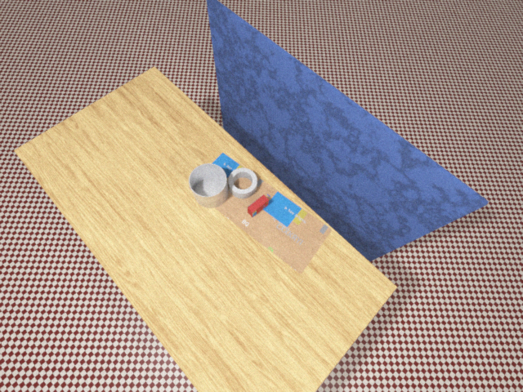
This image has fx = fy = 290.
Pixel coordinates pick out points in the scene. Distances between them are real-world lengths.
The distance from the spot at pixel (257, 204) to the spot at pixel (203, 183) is 24 cm.
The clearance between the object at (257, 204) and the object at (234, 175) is 4 cm.
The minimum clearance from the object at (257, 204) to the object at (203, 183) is 10 cm.
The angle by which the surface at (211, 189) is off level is 0°.
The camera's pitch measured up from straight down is 24°.
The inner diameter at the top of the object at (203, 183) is 13 cm.
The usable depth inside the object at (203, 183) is 10 cm.
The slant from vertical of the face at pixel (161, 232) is 90°.
